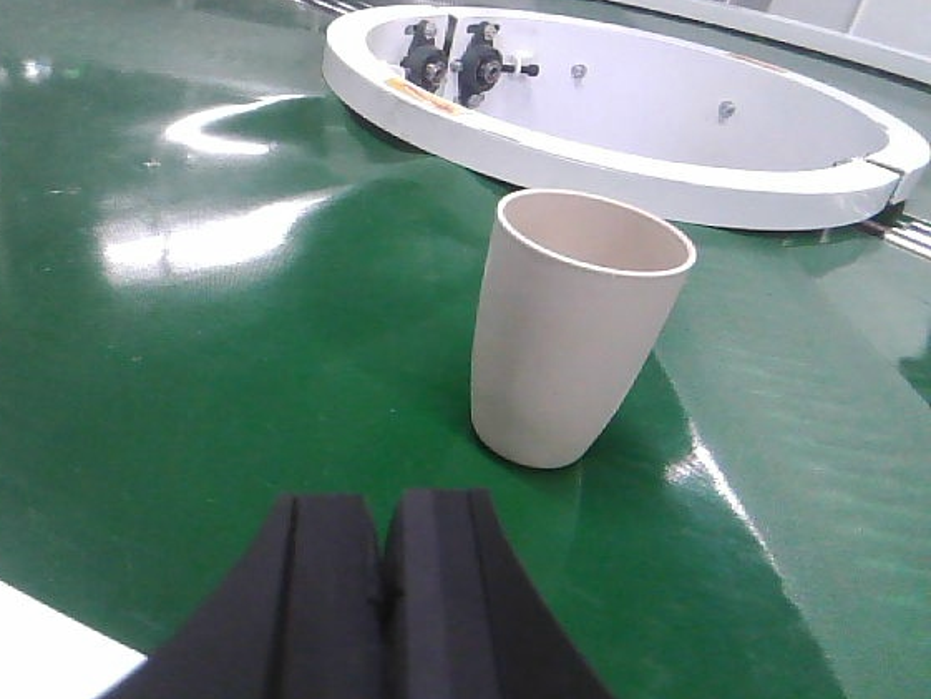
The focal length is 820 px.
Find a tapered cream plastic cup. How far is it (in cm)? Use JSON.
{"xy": [583, 324], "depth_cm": 29.8}
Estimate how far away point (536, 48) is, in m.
1.107
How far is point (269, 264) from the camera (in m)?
0.475
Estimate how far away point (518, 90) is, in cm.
112.2
